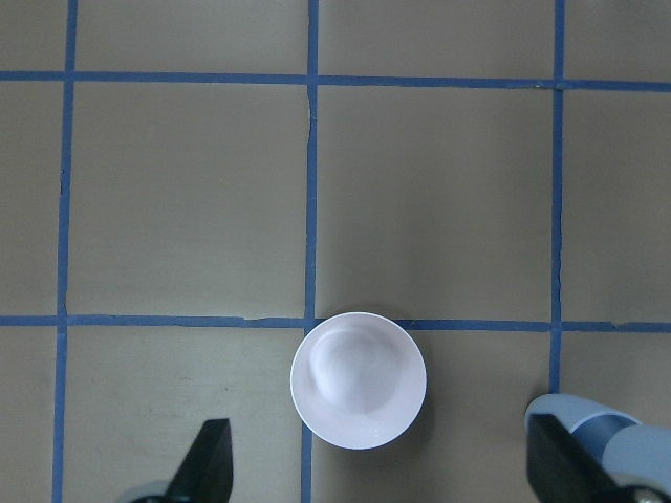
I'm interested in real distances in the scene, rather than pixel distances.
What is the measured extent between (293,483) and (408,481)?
4.37 inches

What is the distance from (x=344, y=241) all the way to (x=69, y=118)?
0.296m

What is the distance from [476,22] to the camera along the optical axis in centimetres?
48.2

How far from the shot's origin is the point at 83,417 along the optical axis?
468 mm

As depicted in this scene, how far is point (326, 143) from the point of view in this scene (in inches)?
18.81

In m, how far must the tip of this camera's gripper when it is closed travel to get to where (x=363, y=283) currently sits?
0.315

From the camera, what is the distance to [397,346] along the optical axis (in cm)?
45.0

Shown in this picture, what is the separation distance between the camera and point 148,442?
468 millimetres

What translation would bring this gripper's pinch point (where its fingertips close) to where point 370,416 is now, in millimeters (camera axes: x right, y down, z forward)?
(18, 98, 302)

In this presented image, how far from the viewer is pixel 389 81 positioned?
47.9cm

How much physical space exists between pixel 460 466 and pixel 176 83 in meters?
0.465

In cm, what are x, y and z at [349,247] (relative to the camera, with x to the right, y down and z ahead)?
(1.1, -0.5, 47.5)

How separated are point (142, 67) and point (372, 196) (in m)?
0.260

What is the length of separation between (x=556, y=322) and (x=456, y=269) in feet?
0.358

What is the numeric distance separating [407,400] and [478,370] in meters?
0.082

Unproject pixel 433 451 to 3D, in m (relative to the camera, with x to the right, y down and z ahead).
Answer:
(0.092, 0.191, 0.469)

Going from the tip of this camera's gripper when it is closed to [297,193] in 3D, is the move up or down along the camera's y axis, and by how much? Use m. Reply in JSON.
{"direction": "up", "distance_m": 0.116}

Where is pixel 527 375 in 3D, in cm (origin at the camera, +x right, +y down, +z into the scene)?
(18.4, 11.9, 47.1)

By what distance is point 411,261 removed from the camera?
47.5cm

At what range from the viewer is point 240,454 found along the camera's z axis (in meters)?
0.469

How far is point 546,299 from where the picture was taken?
474 mm

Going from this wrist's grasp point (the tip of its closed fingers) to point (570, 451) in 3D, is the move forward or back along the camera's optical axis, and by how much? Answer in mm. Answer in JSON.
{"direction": "back", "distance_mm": 38}
